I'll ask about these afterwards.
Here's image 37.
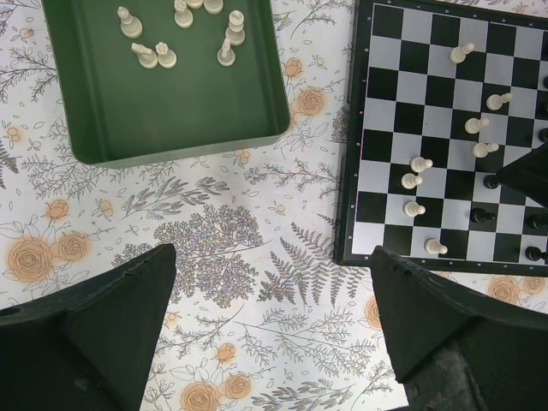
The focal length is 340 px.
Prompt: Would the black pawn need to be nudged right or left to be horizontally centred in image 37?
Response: Left.

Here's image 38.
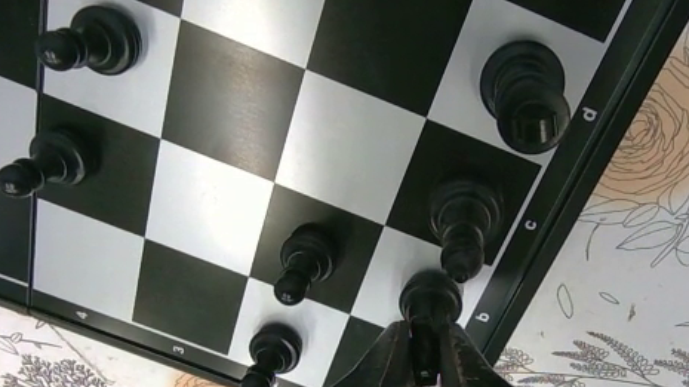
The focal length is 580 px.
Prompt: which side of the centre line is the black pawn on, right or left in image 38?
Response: Left.

